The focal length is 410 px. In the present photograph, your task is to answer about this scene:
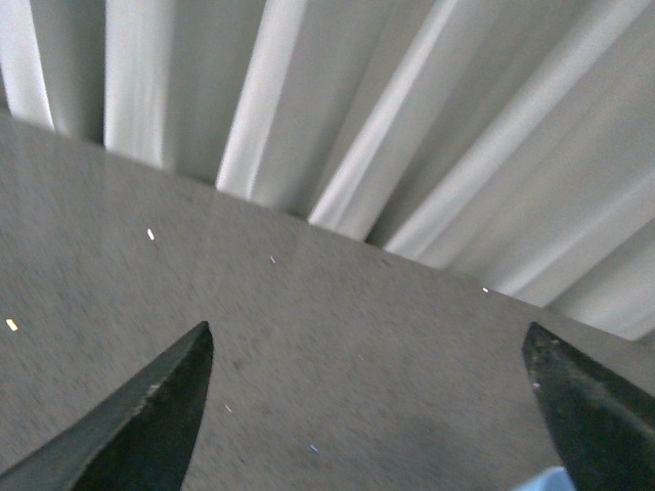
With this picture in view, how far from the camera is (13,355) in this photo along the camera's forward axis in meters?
0.318

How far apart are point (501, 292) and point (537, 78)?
33.1 centimetres

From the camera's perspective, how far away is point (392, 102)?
17.29 inches

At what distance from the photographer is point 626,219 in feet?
1.677

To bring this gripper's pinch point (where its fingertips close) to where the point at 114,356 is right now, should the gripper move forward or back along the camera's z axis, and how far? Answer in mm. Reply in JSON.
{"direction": "forward", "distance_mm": 245}

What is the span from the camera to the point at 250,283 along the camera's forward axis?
1.523 feet

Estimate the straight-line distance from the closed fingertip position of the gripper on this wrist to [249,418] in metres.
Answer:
0.290

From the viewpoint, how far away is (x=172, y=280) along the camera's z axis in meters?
0.427

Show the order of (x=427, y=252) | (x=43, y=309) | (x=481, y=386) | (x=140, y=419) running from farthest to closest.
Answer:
(x=427, y=252)
(x=481, y=386)
(x=43, y=309)
(x=140, y=419)

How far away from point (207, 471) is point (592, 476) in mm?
301

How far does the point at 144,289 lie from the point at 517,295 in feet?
1.731

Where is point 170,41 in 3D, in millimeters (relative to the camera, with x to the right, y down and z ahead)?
(-166, -222, 427)

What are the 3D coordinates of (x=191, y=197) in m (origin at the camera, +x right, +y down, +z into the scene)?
(-0.177, -0.070, 0.533)

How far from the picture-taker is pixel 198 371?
0.290ft

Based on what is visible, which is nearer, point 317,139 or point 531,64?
point 531,64

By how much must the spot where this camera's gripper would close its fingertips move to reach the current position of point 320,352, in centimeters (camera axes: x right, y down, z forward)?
(-1.6, 8.5, 33.0)

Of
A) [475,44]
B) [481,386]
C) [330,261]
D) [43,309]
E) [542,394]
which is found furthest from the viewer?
[330,261]

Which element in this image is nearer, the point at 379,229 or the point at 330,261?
the point at 330,261

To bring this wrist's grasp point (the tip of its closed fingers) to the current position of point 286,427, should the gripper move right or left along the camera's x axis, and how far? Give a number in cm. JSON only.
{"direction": "left", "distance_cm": 4.5}

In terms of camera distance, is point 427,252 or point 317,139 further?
point 427,252

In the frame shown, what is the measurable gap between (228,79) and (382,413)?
40.8cm

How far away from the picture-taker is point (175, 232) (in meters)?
0.478

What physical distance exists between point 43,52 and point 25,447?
40.3 cm

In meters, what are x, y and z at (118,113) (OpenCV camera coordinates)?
(-0.256, -0.170, 0.496)

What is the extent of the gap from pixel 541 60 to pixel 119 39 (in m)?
0.446

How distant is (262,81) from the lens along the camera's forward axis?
443 millimetres

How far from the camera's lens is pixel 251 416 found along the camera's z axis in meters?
0.355
